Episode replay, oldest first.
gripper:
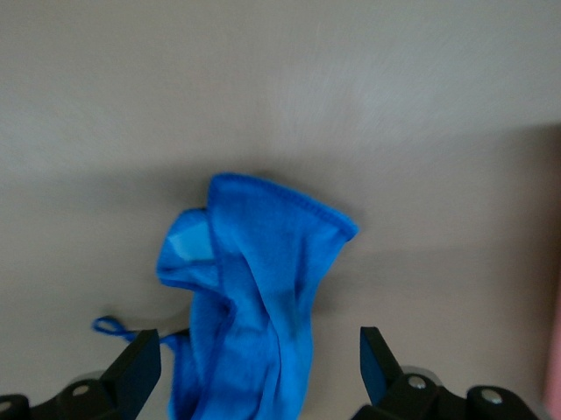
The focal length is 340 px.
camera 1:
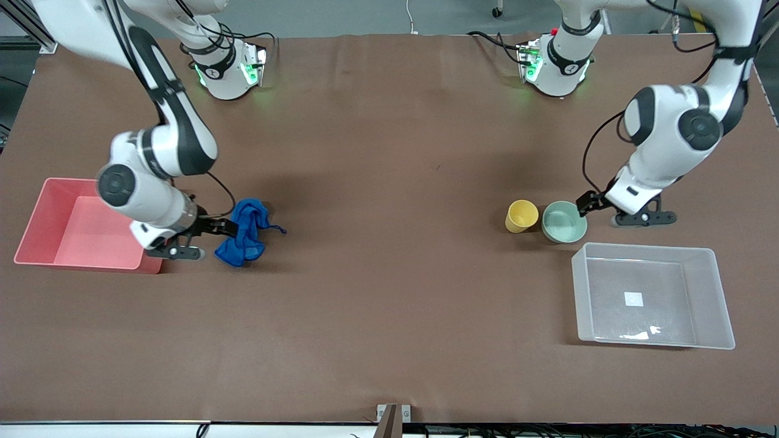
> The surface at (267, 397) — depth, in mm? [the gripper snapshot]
~207 mm
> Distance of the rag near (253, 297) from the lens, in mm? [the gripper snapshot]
~203 mm
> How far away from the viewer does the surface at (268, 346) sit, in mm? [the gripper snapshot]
~207 mm
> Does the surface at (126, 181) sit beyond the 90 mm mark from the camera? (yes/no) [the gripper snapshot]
yes
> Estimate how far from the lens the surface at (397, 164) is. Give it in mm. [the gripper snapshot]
~214 mm
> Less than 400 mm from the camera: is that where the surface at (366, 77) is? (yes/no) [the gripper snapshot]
yes
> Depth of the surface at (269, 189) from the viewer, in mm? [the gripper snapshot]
~199 mm
